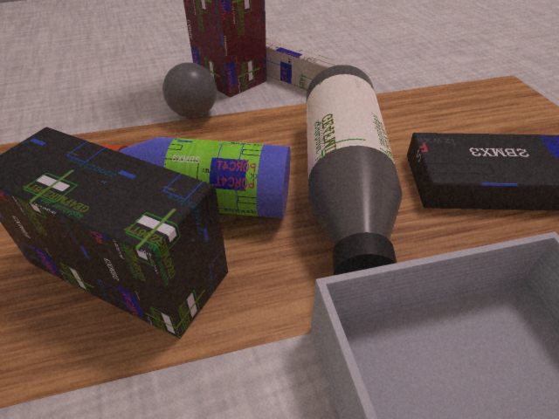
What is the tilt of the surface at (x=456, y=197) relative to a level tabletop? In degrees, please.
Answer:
90
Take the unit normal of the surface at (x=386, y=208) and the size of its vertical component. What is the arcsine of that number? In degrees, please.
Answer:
44
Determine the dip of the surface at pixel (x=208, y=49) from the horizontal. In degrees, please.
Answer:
90
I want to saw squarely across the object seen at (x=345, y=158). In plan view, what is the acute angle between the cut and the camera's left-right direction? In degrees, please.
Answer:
2
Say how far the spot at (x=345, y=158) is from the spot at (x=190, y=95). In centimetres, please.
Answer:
15.0
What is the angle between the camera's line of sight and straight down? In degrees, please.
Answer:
45
